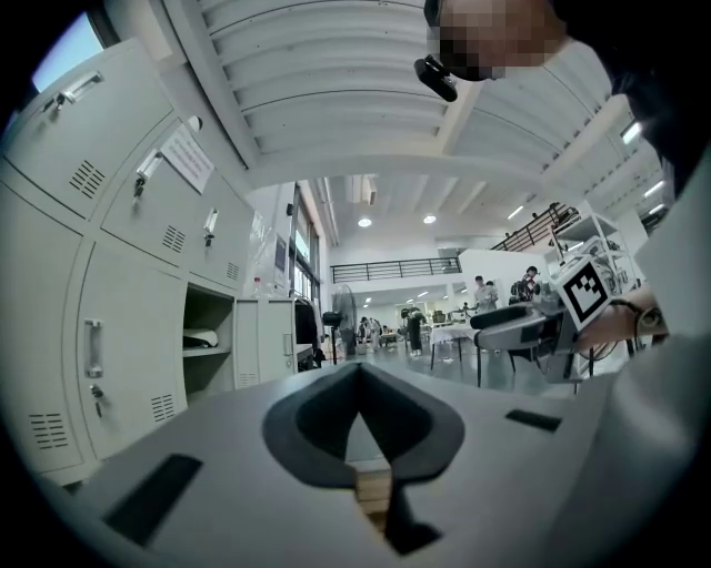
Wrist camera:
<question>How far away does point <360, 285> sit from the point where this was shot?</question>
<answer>About 582.3 centimetres.</answer>
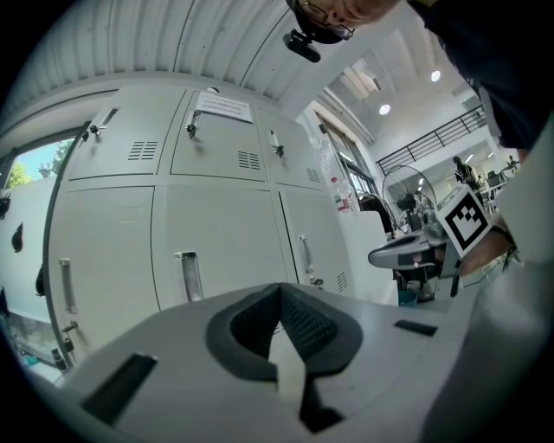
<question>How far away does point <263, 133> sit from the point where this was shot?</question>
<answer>About 44.5 centimetres.</answer>
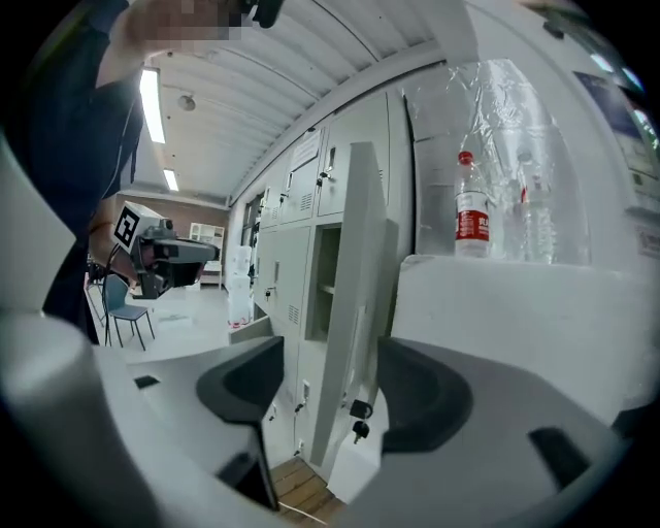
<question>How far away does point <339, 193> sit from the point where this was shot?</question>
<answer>About 45.9 centimetres.</answer>
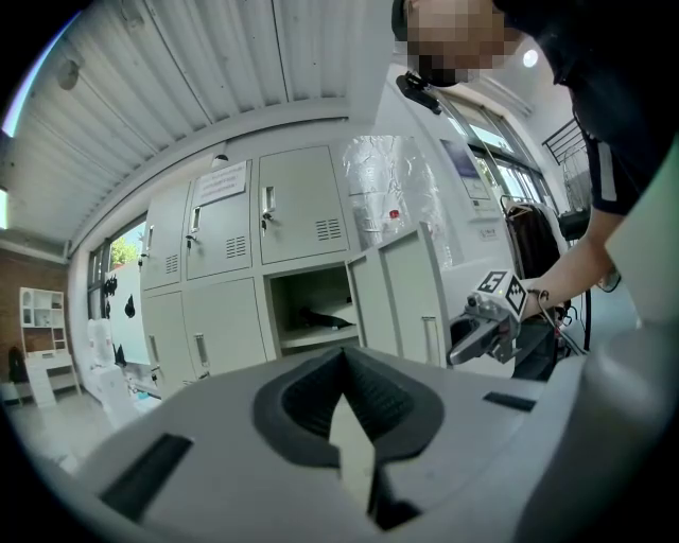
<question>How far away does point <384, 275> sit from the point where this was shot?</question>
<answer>About 31.9 centimetres.</answer>
